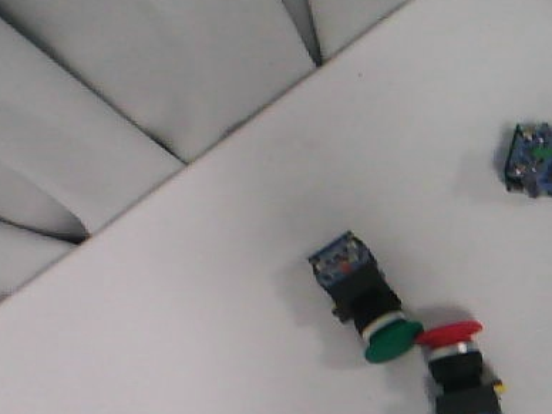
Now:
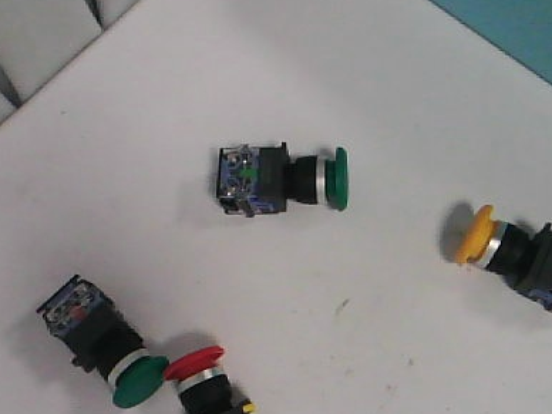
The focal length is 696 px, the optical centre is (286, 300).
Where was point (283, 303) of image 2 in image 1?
out of view
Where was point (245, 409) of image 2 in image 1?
[496, 389]
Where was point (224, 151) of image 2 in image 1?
[520, 127]
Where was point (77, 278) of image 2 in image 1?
[349, 234]
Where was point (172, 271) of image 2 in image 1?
[440, 240]
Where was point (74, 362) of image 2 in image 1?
[334, 312]
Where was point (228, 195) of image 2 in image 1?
[517, 173]
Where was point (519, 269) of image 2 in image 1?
out of view
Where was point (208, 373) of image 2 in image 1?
[462, 347]
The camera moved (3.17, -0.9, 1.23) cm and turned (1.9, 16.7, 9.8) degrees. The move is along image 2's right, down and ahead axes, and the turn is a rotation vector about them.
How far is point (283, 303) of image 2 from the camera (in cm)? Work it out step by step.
In image 1: out of view, so can't triangulate
Depth by eye ~ 42.3 cm
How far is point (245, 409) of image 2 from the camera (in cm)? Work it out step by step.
In image 1: (496, 389)
Lens distortion: small
With the camera's turn undone = (496, 389) rotated by (-1.9, -16.7, -9.8) degrees = (302, 389)
Parallax in x = 302 - 245 = 57 px
Pixels from centre = 302 - 286 = 16 px
Depth = (focal length * move right - pixels from centre * move ahead) / parallax = (696 * 3.17 - 16 * 1.23) / 57 = (2206.32 - 19.68) / 57 = 2186.64 / 57 = 38.4 cm
